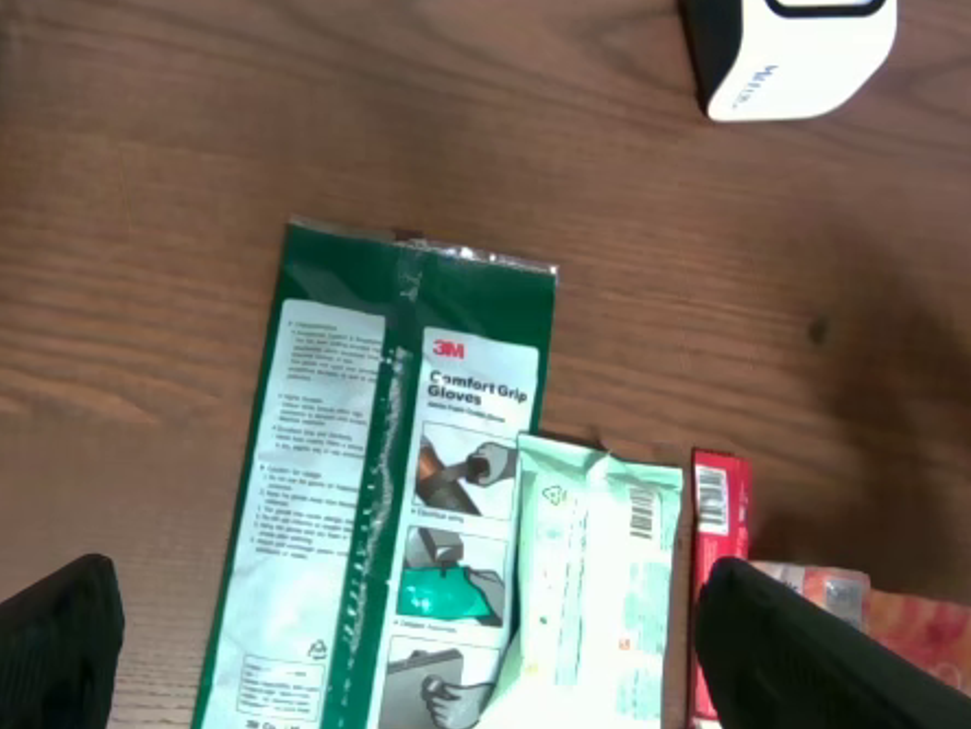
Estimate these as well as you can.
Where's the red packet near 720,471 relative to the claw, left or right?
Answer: right
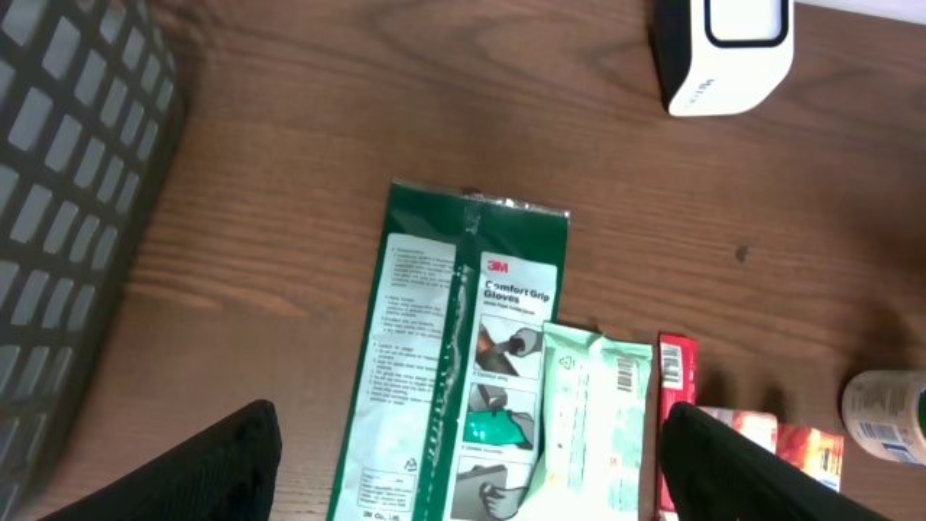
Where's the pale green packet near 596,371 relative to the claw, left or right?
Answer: right
